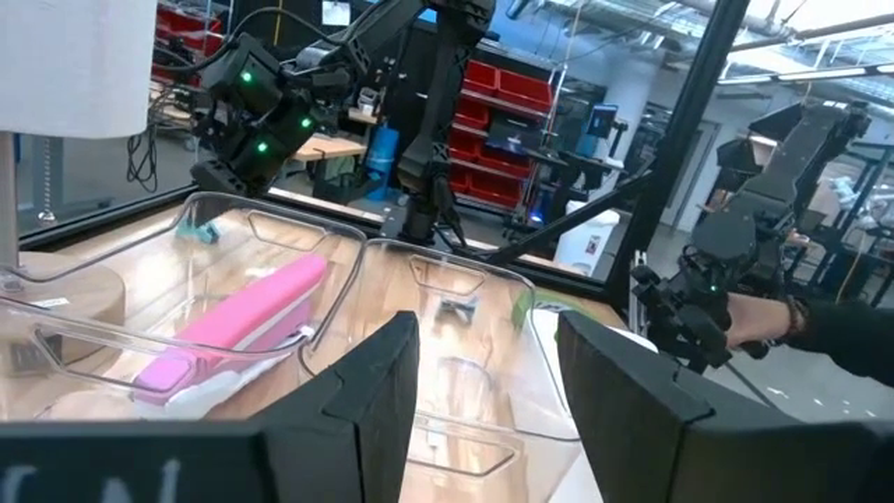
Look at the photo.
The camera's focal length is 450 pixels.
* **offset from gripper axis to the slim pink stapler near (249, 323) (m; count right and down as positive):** [-0.15, 0.10]
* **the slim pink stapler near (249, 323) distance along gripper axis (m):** 0.18
